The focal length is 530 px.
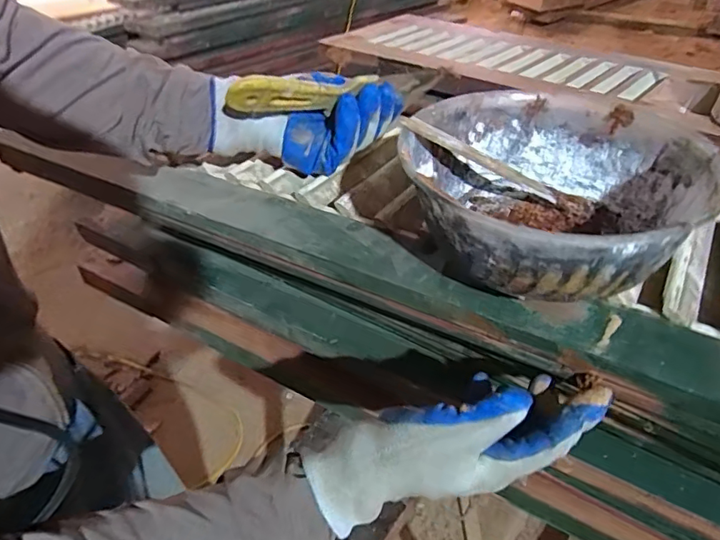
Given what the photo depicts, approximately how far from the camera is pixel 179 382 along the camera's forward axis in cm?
156.9

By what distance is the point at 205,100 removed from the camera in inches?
17.46

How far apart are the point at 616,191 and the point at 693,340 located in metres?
0.143

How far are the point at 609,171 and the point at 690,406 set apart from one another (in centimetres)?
20.3

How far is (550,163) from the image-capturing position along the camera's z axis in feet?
1.443

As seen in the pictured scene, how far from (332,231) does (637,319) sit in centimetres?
23.8

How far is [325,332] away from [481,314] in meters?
0.222

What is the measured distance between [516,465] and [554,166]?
255mm

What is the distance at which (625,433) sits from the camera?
39.8 cm

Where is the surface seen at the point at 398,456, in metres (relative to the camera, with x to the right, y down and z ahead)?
(0.023, 0.107, 0.301)

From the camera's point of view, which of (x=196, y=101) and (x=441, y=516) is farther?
(x=441, y=516)

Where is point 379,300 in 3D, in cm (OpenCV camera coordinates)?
(1.6, 2.3, 40.3)

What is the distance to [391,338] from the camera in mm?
523

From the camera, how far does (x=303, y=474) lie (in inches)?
12.31

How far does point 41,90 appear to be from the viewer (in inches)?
15.68

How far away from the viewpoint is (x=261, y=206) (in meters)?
0.474

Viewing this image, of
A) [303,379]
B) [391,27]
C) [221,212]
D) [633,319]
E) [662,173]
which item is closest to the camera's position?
[633,319]

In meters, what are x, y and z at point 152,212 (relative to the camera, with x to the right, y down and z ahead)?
(-0.187, -0.052, 0.507)

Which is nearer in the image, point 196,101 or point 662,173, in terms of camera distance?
point 662,173

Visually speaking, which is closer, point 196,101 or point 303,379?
point 196,101

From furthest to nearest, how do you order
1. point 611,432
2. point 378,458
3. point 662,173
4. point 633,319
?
point 611,432 → point 662,173 → point 633,319 → point 378,458

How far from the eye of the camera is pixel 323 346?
53.5 cm

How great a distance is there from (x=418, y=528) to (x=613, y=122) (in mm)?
1044
